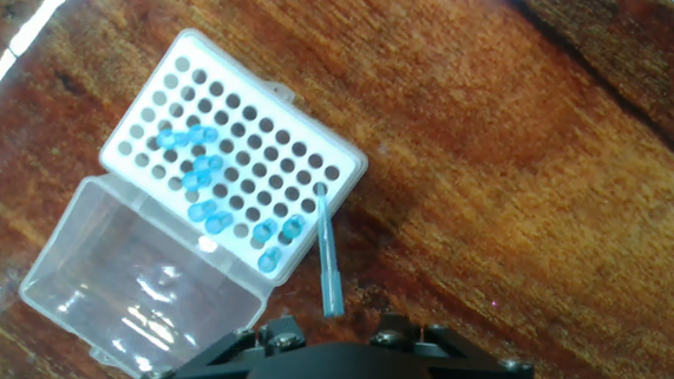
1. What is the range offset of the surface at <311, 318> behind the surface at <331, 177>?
6.3 cm
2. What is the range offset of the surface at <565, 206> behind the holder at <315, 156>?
4.9 cm
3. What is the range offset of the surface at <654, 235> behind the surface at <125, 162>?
4.5 cm
